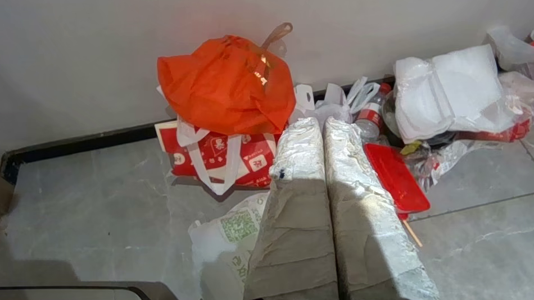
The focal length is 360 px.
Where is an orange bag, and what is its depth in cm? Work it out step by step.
Position in the image: (226, 83)
Edge pixels: (159, 82), (290, 77)
Size in pixels = √((290 − 159)² + (82 − 77)²) = 131 px
Real size ≈ 23.3 cm
Distance from the camera = focal length × real size / size in pixels = 360 × 23.3 / 131 = 64.0 cm
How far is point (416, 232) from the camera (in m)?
0.747
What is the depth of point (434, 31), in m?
0.836
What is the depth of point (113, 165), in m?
0.876
